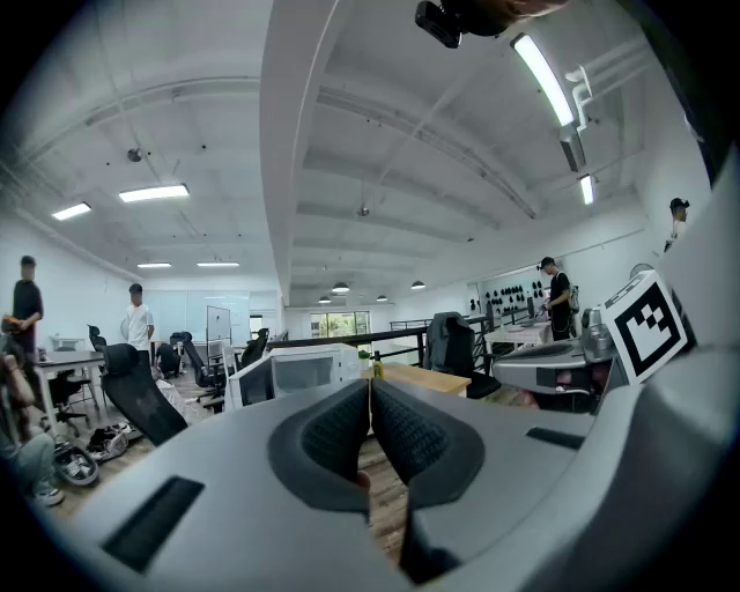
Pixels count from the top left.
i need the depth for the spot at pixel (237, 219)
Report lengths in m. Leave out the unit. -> 3.583
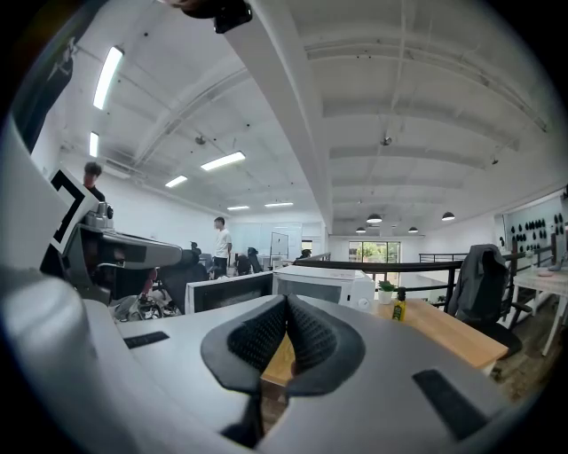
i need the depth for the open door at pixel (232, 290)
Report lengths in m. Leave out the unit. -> 0.395
